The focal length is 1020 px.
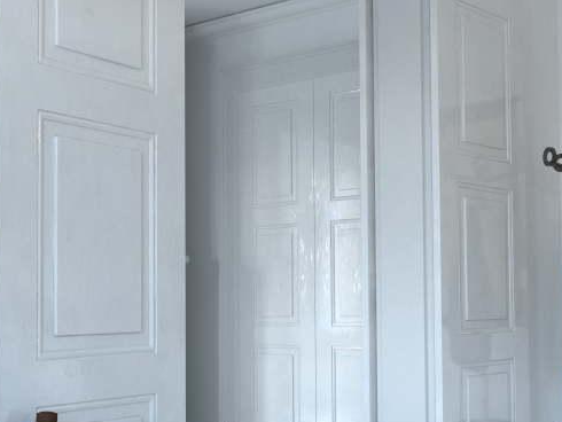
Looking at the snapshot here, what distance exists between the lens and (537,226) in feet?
15.1

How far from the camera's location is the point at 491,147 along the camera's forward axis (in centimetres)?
421

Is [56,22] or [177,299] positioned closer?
[56,22]

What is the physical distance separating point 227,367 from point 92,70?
12.7ft

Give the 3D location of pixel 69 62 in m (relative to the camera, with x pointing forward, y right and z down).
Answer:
(2.65, -0.53, -0.37)

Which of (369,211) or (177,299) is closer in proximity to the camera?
(177,299)

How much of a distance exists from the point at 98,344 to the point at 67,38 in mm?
779

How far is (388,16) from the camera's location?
4.14m

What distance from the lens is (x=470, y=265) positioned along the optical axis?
13.2 feet

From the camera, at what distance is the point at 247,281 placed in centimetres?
627

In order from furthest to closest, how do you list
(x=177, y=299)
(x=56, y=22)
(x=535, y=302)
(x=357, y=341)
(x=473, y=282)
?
(x=357, y=341), (x=535, y=302), (x=473, y=282), (x=177, y=299), (x=56, y=22)

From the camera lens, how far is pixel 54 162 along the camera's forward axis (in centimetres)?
259

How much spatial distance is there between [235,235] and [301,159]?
0.69m

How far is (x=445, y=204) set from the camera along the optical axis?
392 cm

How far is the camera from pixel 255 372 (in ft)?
20.3

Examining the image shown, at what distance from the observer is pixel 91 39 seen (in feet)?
8.89

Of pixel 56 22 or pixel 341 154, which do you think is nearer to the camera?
pixel 56 22

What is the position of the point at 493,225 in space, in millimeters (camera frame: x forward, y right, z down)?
(4169, 883, 58)

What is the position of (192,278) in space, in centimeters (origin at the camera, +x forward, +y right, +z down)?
(670, -57, 44)

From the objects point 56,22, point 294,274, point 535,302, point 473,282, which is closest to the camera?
point 56,22

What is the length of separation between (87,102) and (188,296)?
4.11 m

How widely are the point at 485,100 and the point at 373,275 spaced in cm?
87

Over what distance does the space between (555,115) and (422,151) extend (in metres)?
1.13
